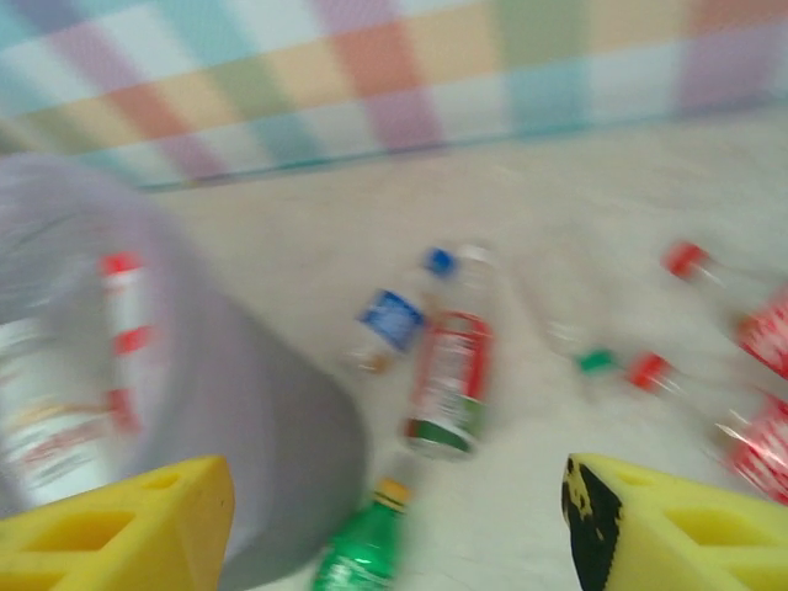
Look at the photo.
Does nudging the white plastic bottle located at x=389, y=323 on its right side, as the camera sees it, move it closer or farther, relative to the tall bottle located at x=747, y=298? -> Farther.
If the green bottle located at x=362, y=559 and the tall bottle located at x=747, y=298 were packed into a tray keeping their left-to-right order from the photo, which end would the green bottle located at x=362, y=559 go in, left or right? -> Left.
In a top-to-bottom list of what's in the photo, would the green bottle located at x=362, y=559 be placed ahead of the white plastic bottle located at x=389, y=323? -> No.
